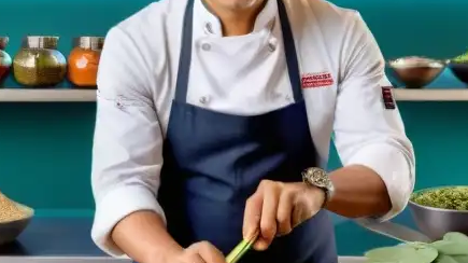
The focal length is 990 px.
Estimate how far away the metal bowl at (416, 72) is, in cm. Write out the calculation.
Edge pixels: (387, 63), (444, 67)
Real size ≈ 20.4 cm
Apparent size = sqrt((444 - 387)^2 + (67 - 63)^2) = 57 px
Distance = focal length * real size / apparent size = 990 * 20.4 / 57 = 354.3 cm
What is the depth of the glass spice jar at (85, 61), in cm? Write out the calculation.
Edge pixels: (88, 35), (79, 87)
Real size ≈ 18.5 cm
Apparent size = sqrt((88 - 79)^2 + (87 - 35)^2) = 53 px
Distance = focal length * real size / apparent size = 990 * 18.5 / 53 = 345.6 cm
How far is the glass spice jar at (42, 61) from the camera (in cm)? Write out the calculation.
Edge pixels: (12, 62), (66, 62)
Real size ≈ 19.2 cm
Apparent size = 66 - 12 = 54 px
Distance = focal length * real size / apparent size = 990 * 19.2 / 54 = 352.0 cm
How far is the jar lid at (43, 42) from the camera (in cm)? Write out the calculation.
Edge pixels: (23, 41), (58, 42)
Real size ≈ 12.3 cm
Apparent size = sqrt((58 - 23)^2 + (42 - 41)^2) = 35 px
Distance = focal length * real size / apparent size = 990 * 12.3 / 35 = 347.9 cm
